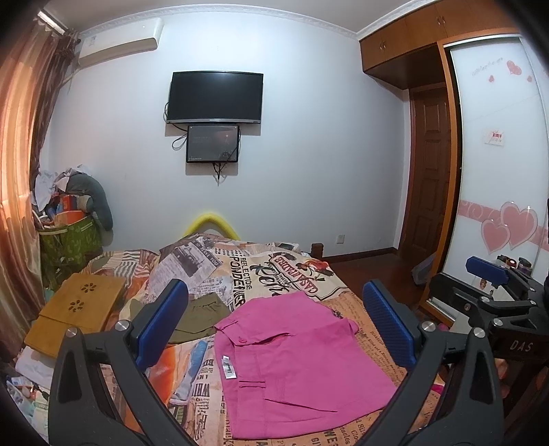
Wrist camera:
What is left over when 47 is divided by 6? The remainder is 5, because 6 times 7 is 42.
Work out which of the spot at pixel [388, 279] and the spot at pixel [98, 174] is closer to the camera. The spot at pixel [98, 174], I think.
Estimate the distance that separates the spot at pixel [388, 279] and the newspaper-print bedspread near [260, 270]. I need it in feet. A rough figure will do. 5 ft or so.
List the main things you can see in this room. Bed, pink shirt, olive green cloth, wall screens, air conditioner, curtain, wooden door, wardrobe, gripper
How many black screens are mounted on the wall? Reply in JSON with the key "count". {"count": 2}
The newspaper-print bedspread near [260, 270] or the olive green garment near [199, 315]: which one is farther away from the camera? I think the newspaper-print bedspread.
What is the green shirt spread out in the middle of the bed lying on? The shirt spread out in the middle of the bed is pink, not green, and it lies on a printed bedspread.
